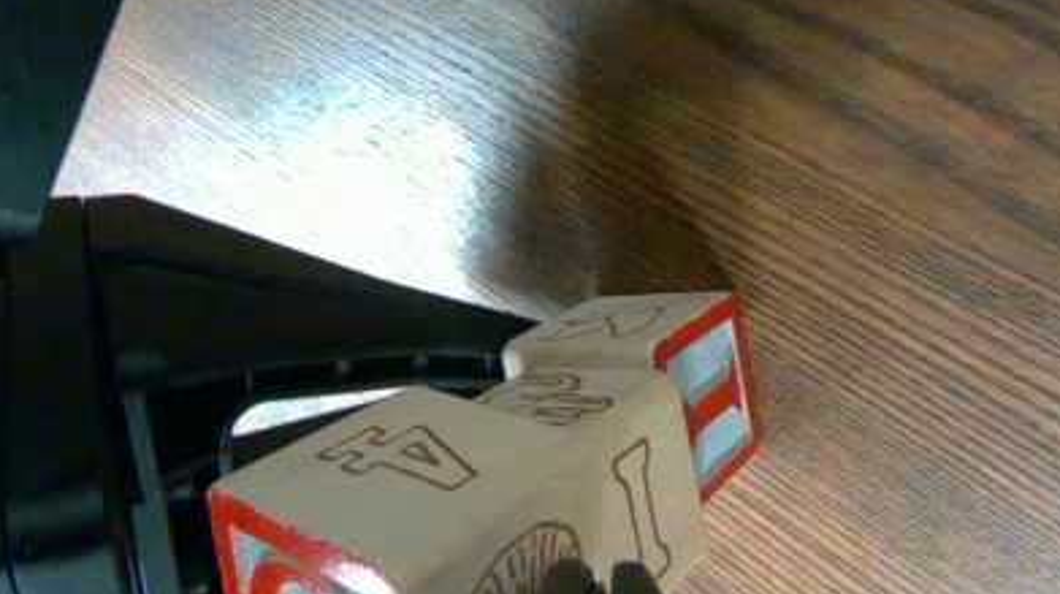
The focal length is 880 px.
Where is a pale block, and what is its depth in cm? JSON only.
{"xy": [670, 334], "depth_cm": 13.7}
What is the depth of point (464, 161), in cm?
18.3
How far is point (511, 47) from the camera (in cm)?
17.0
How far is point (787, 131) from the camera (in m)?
0.142
